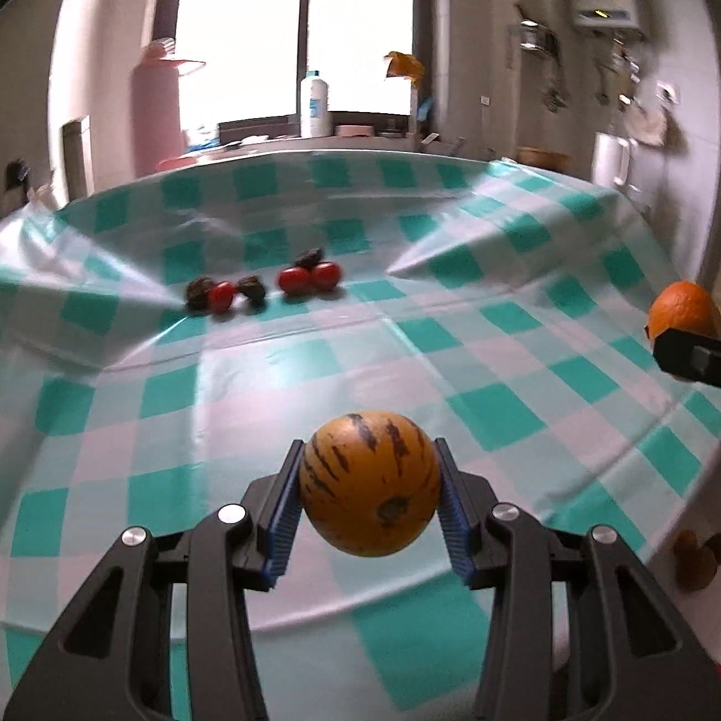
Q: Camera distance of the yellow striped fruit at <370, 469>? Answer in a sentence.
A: The yellow striped fruit at <370, 469> sits about 3.5 inches away.
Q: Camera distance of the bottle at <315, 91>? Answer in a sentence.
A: The bottle at <315, 91> sits about 32.8 inches away.
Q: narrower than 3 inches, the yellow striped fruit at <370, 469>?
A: yes
